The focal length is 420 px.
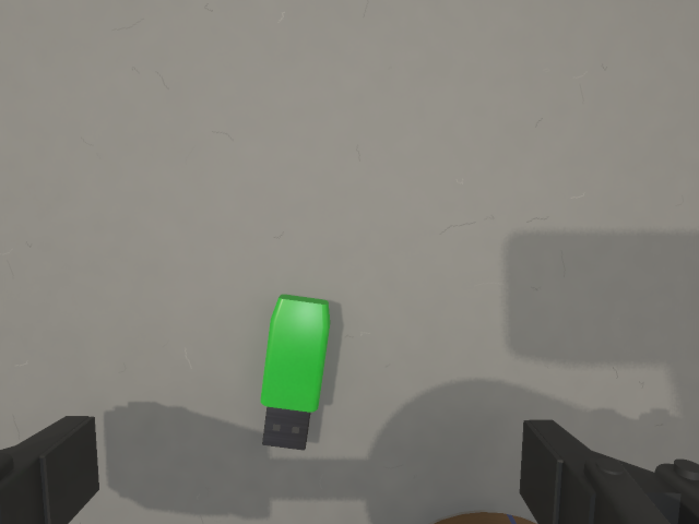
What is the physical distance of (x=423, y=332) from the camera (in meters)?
0.118

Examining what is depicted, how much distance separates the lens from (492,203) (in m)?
0.114

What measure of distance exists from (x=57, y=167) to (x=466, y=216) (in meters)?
0.111

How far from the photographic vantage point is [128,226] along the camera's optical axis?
114 mm

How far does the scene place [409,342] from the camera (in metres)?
0.118

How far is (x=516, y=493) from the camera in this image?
0.124m

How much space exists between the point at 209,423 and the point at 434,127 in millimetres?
104

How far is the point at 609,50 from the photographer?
11.0 centimetres

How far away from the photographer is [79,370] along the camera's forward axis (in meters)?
0.118

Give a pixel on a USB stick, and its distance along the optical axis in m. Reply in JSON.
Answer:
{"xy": [294, 369], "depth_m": 0.111}

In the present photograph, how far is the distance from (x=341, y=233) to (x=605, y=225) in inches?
2.87

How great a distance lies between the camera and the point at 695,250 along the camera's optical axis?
11.6 cm

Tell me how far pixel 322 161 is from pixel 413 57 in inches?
1.42

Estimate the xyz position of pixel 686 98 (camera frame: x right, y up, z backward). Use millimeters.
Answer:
(90, 44, -112)

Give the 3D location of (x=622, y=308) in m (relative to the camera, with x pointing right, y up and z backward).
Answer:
(0.077, -0.013, -0.118)
